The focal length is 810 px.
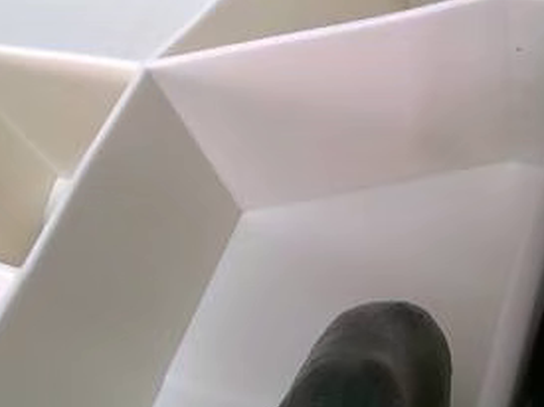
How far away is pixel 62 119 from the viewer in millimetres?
147

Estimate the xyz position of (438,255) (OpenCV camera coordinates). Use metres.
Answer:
(0.027, 0.008, 0.127)

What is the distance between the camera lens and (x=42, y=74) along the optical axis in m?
0.14

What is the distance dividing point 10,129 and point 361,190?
2.43 inches

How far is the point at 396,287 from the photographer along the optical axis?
0.13m

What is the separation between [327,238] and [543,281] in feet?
0.21

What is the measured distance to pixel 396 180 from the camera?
14.0cm

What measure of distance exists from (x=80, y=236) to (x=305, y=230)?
0.132 feet

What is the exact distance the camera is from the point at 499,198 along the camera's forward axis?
0.415ft

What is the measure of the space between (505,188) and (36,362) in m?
0.07

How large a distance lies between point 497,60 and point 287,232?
2.04 inches

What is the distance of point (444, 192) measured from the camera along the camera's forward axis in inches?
5.31

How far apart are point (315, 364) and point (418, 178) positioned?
67mm

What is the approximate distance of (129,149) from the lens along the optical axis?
0.13 metres

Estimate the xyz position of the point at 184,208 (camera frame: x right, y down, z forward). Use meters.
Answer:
(-0.014, 0.001, 0.142)

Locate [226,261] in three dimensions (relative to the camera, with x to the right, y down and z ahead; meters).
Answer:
(-0.008, 0.011, 0.149)

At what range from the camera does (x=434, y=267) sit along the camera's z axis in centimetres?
12.6

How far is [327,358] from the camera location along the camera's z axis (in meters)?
0.08
